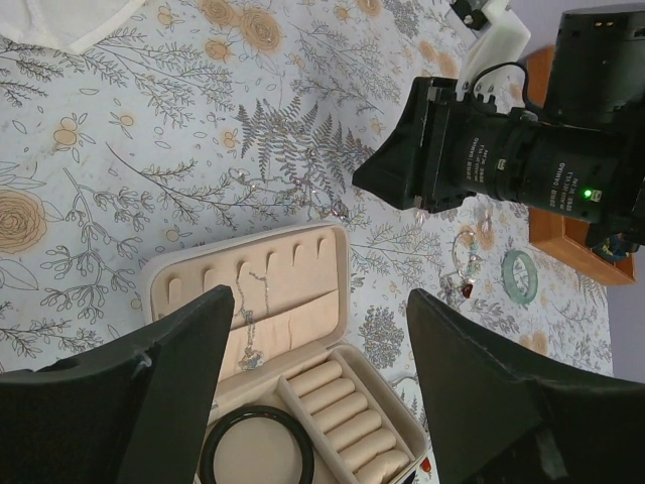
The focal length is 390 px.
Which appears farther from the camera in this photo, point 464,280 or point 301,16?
point 464,280

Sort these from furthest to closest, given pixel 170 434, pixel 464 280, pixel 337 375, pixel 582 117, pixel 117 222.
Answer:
pixel 464 280
pixel 337 375
pixel 117 222
pixel 582 117
pixel 170 434

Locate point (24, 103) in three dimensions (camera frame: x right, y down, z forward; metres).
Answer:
(-0.192, -0.092, 0.248)

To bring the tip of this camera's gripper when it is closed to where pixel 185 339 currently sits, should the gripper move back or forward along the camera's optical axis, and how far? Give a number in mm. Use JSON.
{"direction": "back", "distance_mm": 48}

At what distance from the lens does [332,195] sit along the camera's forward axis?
1.249 feet

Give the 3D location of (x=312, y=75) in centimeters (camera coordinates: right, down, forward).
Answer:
(-1.2, -17.3, 39.3)

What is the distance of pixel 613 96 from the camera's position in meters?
0.20

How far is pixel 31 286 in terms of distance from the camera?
235 mm

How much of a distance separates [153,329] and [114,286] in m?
0.19

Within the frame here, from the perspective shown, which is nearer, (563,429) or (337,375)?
(563,429)

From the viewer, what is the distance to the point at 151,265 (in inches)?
8.95

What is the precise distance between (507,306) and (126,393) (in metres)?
0.53

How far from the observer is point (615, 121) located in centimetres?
21.1

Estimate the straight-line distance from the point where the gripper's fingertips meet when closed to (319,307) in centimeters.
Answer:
17.5

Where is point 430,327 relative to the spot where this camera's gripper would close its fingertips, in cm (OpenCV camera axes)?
(3.6, 0.5, -3.2)

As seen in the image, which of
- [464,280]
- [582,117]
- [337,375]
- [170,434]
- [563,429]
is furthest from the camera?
[464,280]

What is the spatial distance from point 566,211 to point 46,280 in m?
0.33

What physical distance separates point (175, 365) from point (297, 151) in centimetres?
29.6

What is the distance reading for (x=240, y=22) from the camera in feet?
1.16

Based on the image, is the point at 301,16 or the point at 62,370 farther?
the point at 301,16

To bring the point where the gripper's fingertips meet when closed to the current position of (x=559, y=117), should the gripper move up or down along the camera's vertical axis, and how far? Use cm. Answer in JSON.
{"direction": "up", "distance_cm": 9.6}

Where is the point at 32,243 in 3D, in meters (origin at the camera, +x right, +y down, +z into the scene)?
(-0.180, -0.002, 0.239)

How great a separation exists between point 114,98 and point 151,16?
80 millimetres

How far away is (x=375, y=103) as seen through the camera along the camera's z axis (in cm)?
43.9

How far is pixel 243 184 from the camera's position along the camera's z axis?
328 millimetres

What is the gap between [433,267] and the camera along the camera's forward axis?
17.62 inches

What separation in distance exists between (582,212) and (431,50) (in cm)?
37.5
